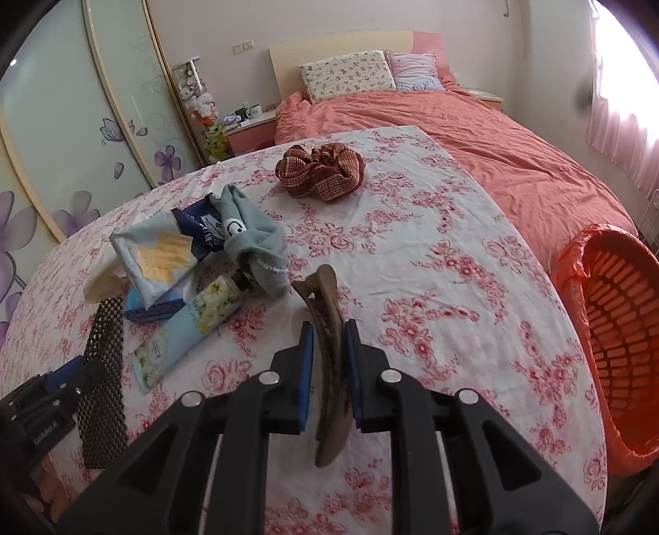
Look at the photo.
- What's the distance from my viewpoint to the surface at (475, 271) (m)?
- Roughly 0.154 meters.
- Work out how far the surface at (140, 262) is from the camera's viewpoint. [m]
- I'd estimate 0.138 meters.
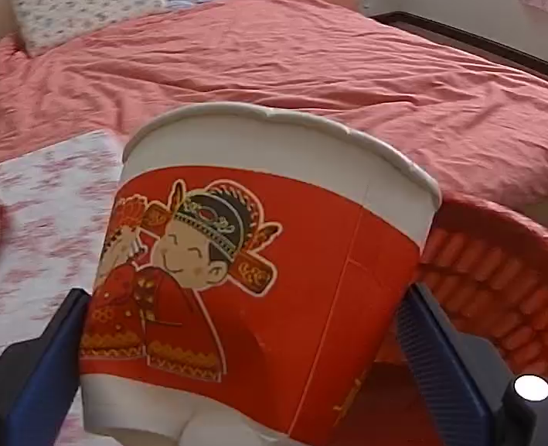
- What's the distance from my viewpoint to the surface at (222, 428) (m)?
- Roughly 0.086 meters.
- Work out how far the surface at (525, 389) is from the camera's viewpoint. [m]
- I'd estimate 0.072 meters.
